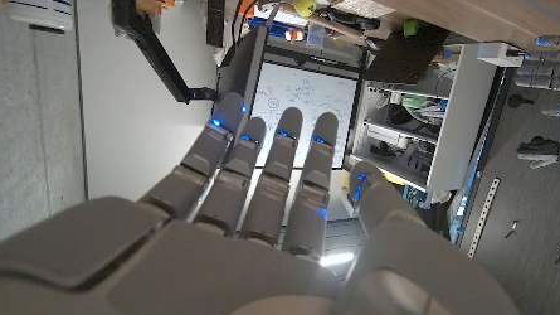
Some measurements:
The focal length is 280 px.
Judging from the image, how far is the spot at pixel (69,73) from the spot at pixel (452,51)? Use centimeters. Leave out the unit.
244.3
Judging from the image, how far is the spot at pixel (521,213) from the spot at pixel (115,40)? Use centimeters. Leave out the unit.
306.0
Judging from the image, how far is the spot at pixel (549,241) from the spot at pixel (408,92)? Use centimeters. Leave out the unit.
137.1
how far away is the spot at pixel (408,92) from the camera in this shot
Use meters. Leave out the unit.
2.212
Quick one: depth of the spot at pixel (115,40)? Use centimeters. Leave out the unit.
204.7
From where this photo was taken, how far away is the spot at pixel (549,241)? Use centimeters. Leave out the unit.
166.0
